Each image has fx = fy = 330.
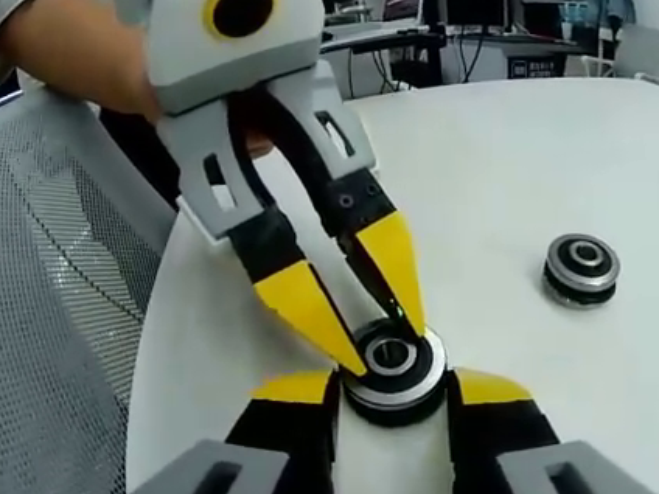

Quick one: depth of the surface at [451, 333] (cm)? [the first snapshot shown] 13.9
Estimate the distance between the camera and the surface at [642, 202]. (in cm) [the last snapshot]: 16.9
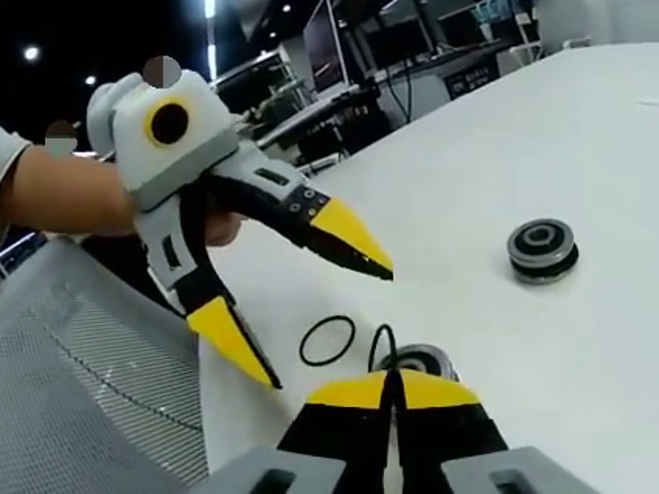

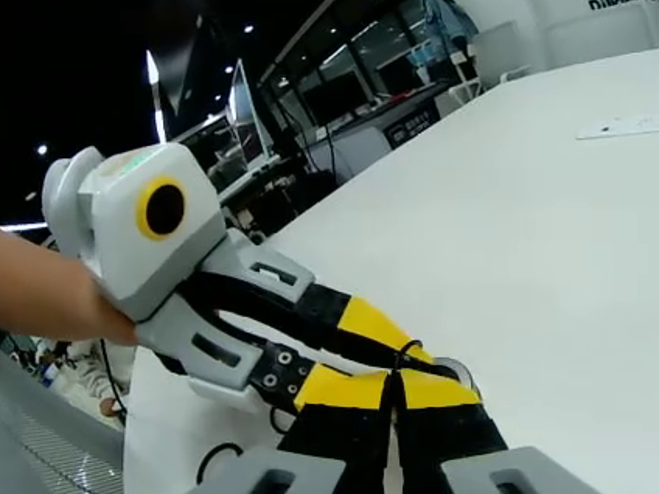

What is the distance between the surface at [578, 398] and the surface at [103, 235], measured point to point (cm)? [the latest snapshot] 20.2
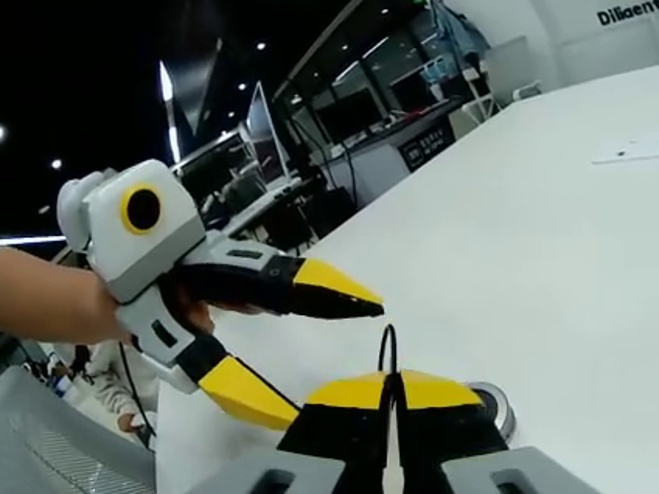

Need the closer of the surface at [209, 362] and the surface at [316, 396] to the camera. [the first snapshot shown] surface at [316, 396]
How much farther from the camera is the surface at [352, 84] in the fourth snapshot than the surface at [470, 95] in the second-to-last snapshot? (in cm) 220.3
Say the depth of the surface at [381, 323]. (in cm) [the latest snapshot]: 28.2
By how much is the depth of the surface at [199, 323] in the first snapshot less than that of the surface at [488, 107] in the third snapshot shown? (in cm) 44.5
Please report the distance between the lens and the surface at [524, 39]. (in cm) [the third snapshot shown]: 159.3
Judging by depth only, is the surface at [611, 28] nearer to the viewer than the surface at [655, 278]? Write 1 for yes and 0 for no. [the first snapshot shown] 0
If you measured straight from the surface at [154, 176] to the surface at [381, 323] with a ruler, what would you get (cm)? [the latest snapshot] 21.4
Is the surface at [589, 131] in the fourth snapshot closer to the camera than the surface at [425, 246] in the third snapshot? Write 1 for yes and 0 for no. 0
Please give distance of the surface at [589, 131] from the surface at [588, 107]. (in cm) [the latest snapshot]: 16.0
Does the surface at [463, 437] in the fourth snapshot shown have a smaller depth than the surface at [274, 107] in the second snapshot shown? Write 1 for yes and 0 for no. 1
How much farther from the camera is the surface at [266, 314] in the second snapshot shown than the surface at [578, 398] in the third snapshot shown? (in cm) 18.9
